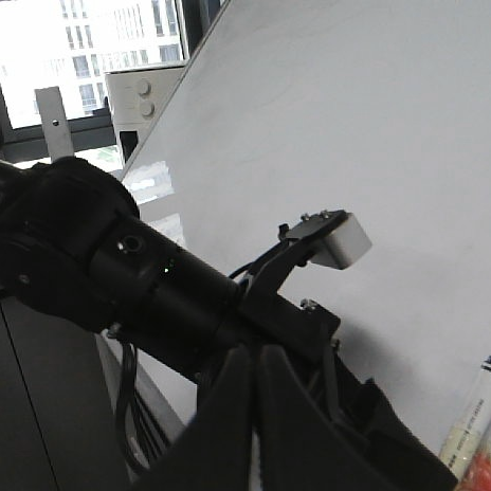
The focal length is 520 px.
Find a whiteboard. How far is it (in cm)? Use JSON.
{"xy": [432, 119], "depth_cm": 43.2}
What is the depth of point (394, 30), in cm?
52.5
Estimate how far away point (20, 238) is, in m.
0.233
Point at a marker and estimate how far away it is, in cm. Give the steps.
Location: (465, 438)
Opposite edges: (464, 411), (489, 423)
Span in the image = √((489 − 464)² + (423 − 411)²) = 28 px
True span ≈ 1.4 cm
Distance = focal length × true span / span in the image = 520 × 1.4 / 28 = 26.0 cm
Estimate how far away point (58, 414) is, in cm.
106.7
